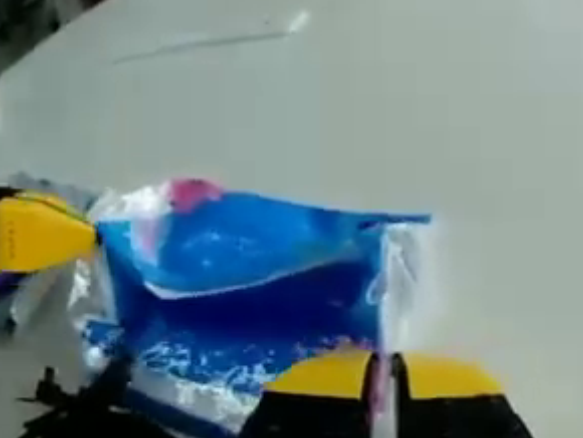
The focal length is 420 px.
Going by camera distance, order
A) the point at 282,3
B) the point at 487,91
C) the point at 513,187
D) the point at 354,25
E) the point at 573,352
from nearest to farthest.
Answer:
the point at 573,352 → the point at 513,187 → the point at 487,91 → the point at 354,25 → the point at 282,3

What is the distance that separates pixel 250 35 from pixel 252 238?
0.31 meters

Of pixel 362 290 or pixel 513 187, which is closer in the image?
pixel 362 290

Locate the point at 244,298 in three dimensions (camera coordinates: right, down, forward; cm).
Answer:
(-1.8, 2.9, 15.3)

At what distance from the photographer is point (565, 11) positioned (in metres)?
0.30

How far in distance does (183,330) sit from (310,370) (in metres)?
0.08

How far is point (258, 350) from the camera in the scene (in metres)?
0.15

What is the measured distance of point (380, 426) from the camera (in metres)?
0.12

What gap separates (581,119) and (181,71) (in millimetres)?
345

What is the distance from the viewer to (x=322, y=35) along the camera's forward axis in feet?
1.20

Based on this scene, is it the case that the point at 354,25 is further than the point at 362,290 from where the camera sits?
Yes

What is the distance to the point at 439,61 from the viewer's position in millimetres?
279

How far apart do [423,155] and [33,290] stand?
0.787ft

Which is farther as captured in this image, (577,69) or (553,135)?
(577,69)

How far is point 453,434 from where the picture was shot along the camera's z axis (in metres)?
0.07

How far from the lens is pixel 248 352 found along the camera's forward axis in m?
0.15

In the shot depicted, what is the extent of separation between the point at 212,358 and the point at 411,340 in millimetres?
74

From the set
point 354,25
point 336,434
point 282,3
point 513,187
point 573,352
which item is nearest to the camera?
point 336,434

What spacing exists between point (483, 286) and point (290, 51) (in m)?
0.28

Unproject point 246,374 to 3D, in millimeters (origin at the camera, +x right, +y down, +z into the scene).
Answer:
(-18, 56, 147)

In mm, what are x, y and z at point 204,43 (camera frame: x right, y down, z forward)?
(-102, -187, 432)

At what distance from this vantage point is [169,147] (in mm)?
288

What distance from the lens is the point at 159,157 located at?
28.3 centimetres
